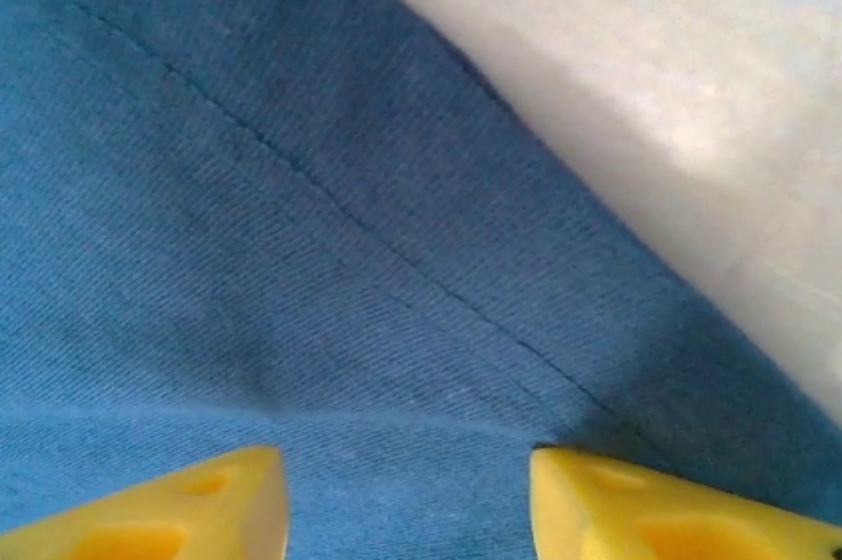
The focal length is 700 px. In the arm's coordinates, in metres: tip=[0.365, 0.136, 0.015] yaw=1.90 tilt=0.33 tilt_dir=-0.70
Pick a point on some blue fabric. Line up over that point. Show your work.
Blue fabric: at (183, 199)
Going straight down, the gripper lands at: (416, 457)
Gap right in the picture ≈ -0.028 m
Gap up in the picture ≈ 0.038 m
Picture right, in the arm's axes = (cos(yaw), sin(yaw)) = (cos(1.90), sin(1.90)) = (-0.323, 0.946)
Picture up, in the arm's axes = (-sin(yaw), cos(yaw)) = (-0.946, -0.323)
Move = gap right · picture right + gap up · picture up = -0.028 · (-0.323, 0.946) + 0.038 · (-0.946, -0.323) = (-0.027, -0.039) m
Goal = tip + move = (0.365, 0.136) + (-0.027, -0.039) = (0.338, 0.097) m
Length of the move = √((-0.027)² + (-0.039)²) = 0.047 m
Lined up before moving (within 0.02 m)? 0.047 ≥ 0.02, so no
